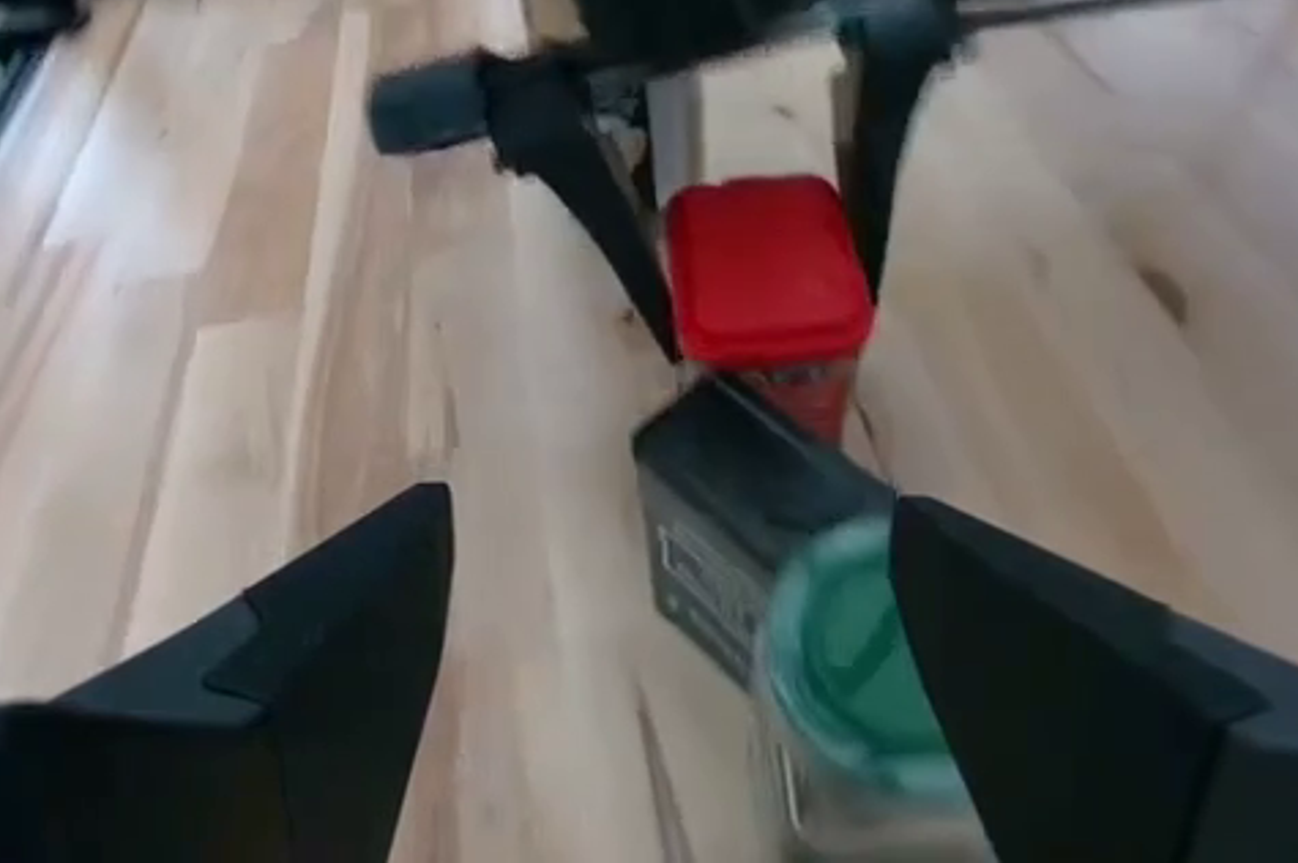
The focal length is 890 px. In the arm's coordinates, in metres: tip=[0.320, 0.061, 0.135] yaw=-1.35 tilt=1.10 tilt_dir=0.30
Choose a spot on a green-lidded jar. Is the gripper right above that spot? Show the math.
Green-lidded jar: at (853, 763)
Where the gripper would land: (725, 846)
Error right in the picture ~ 0.021 m
Error up in the picture ~ -0.016 m (measured in the arm's xy plane; from this camera angle, the point appears above the landing spot)
Picture right, in the arm's axes = (cos(yaw), sin(yaw)) = (cos(-1.35), sin(-1.35)) = (0.219, -0.976)
Picture up, in the arm's axes = (-sin(yaw), cos(yaw)) = (0.976, 0.219)
Move = error right * picture right + error up * picture up = 0.021 * (0.219, -0.976) + (-0.016) * (0.976, 0.219) = (-0.011, -0.024) m
Target = tip + move = (0.320, 0.061) + (-0.011, -0.024) = (0.309, 0.037) m
Distance to move = sqrt((-0.011)**2 + (-0.024)**2) = 0.026 m
Lined up (within 0.02 m)? 0.026 >= 0.02, so no
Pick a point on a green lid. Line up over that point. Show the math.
Green lid: at (843, 673)
Where the gripper would land: (725, 846)
Error right in the picture ~ 0.022 m
Error up in the picture ~ -0.003 m
Picture right, in the arm's axes = (cos(yaw), sin(yaw)) = (cos(-1.35), sin(-1.35)) = (0.219, -0.976)
Picture up, in the arm's axes = (-sin(yaw), cos(yaw)) = (0.976, 0.219)
Move = error right * picture right + error up * picture up = 0.022 * (0.219, -0.976) + (-0.003) * (0.976, 0.219) = (0.002, -0.022) m
Target = tip + move = (0.320, 0.061) + (0.002, -0.022) = (0.322, 0.039) m
Distance to move = sqrt(0.002**2 + (-0.022)**2) = 0.022 m
Lined up already (within 0.02 m)? 0.022 >= 0.02, so no
